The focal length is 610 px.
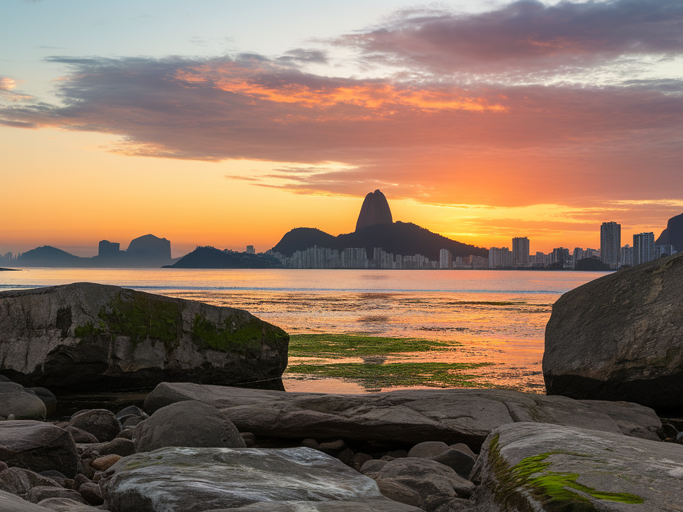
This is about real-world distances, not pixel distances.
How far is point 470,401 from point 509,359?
8512 millimetres

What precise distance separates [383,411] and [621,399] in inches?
185

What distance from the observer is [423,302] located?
44714 mm

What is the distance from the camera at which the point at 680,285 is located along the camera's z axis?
9.97 meters

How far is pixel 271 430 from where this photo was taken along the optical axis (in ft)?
26.0

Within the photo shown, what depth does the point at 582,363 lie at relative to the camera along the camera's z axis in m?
10.3

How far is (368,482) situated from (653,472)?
2136 mm

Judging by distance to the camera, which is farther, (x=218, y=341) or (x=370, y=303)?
(x=370, y=303)

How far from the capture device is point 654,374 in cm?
956

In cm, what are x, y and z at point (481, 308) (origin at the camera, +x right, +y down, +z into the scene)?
(859, 323, 3726)

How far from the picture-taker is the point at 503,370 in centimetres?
1437

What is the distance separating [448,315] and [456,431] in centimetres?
2509

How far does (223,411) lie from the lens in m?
8.47

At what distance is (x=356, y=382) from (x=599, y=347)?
16.6 feet

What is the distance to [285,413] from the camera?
7958mm

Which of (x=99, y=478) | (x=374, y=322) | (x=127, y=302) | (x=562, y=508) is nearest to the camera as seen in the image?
(x=562, y=508)

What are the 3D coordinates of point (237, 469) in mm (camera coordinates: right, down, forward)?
(-755, 1567, 4537)

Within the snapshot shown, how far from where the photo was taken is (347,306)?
128 ft

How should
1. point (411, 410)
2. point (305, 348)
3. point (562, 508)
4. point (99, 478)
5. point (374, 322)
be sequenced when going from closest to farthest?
1. point (562, 508)
2. point (99, 478)
3. point (411, 410)
4. point (305, 348)
5. point (374, 322)

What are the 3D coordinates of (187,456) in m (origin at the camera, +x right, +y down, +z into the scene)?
(-1.19, 1.56, 4.82)

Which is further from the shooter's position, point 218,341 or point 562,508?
point 218,341

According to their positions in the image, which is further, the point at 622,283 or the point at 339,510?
the point at 622,283

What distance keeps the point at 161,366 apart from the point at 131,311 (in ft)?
4.20
